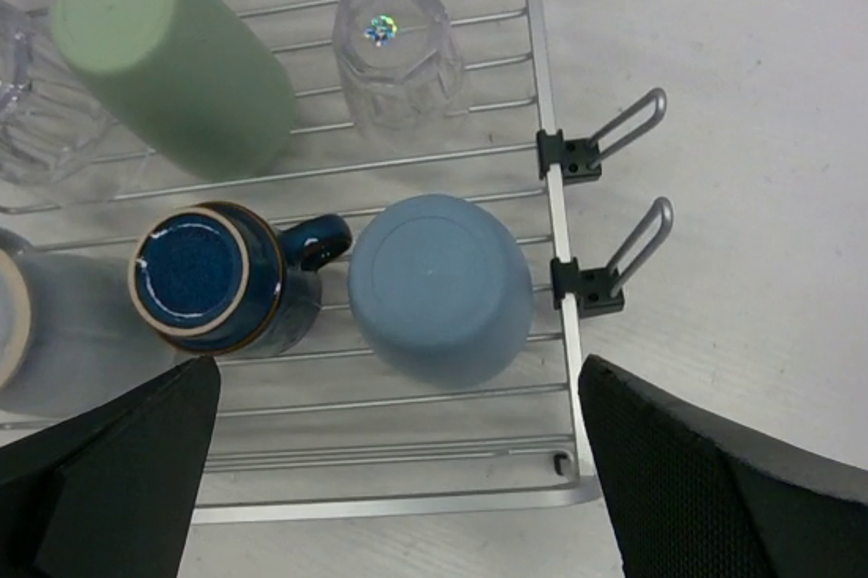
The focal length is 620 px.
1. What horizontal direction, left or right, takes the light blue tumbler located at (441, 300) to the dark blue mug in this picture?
left
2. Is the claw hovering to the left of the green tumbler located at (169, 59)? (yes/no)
no
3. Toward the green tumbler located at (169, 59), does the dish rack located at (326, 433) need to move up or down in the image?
up
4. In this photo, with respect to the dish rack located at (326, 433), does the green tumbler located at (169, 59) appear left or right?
left
